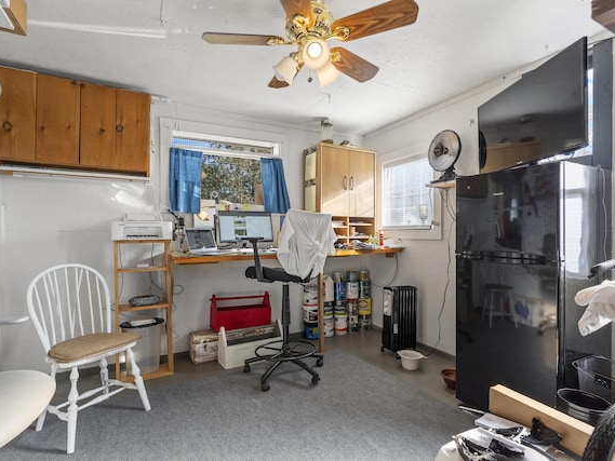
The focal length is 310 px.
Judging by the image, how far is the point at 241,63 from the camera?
89.0 inches

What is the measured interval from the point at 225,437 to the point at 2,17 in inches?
82.1

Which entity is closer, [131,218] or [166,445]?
[166,445]

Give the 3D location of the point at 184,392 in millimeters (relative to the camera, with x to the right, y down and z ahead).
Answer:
(-895, 1177, 2272)

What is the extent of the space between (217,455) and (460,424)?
1.41 meters

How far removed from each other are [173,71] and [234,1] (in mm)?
994

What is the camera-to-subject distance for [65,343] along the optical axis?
1804 mm

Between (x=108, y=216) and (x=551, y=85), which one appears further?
(x=108, y=216)

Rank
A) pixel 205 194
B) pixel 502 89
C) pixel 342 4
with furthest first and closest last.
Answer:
pixel 205 194 > pixel 502 89 > pixel 342 4

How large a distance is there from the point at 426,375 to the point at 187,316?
222 centimetres

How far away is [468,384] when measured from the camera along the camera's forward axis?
206 cm

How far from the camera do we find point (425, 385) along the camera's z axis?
94.7 inches

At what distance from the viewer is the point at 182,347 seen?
118 inches

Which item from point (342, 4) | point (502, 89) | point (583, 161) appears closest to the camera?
point (342, 4)

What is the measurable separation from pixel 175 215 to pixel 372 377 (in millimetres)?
2251

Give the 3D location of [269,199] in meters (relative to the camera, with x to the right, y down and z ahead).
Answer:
(-0.41, -0.34, 3.42)

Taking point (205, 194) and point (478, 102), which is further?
point (205, 194)

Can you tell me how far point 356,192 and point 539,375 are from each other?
238 cm

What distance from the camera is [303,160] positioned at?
144 inches

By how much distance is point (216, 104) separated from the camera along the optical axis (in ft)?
9.91

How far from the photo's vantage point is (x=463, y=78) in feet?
8.27

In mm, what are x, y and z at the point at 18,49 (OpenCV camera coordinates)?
(-1931, -1215, 2089)

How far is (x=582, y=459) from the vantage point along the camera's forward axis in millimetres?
878
